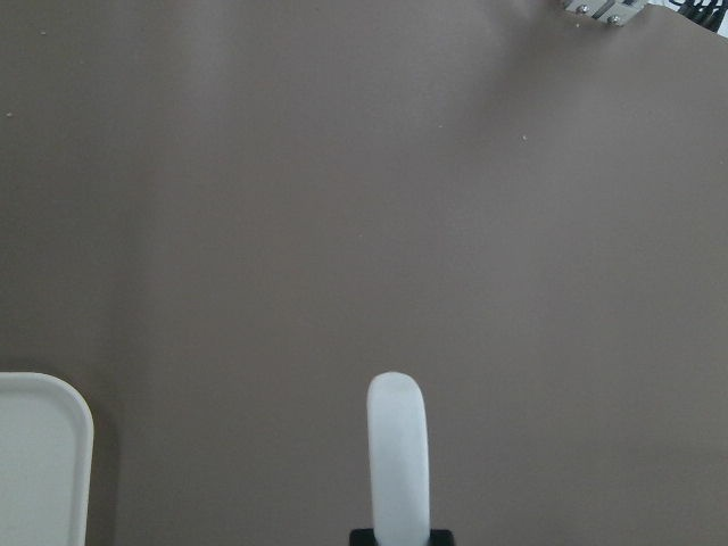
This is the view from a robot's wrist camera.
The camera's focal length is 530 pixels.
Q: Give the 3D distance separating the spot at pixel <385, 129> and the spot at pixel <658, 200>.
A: about 24.9 cm
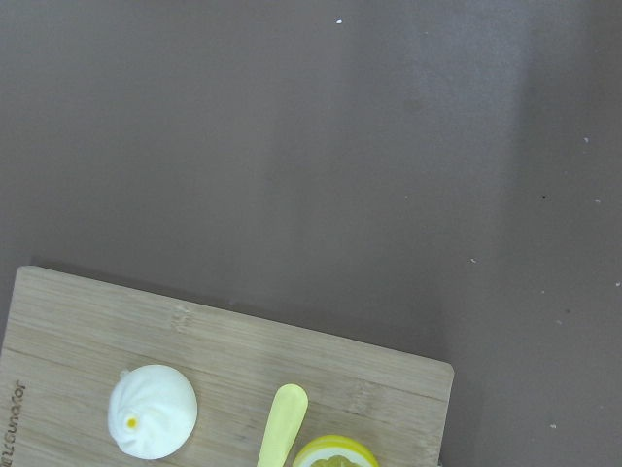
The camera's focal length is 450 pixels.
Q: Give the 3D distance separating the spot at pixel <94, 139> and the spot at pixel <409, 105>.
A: about 24.8 cm
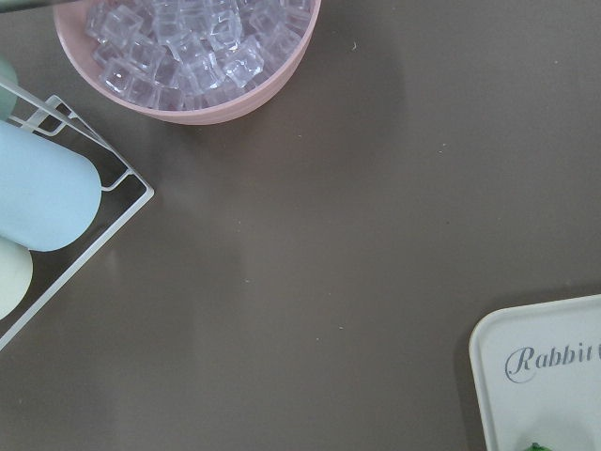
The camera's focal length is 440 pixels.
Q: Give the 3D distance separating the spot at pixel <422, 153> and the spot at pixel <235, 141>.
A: about 16.7 cm
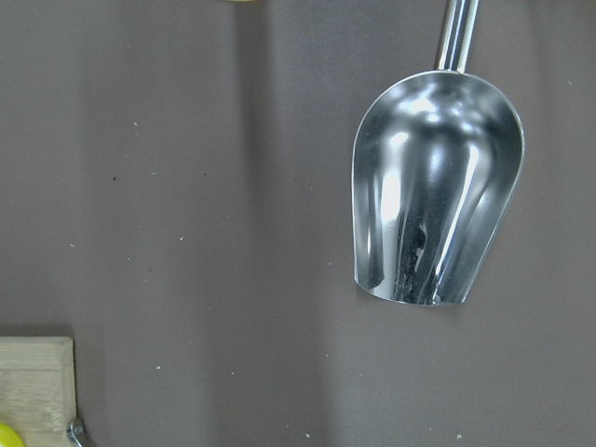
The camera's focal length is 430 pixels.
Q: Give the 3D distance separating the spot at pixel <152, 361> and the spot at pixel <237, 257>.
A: about 10.1 cm
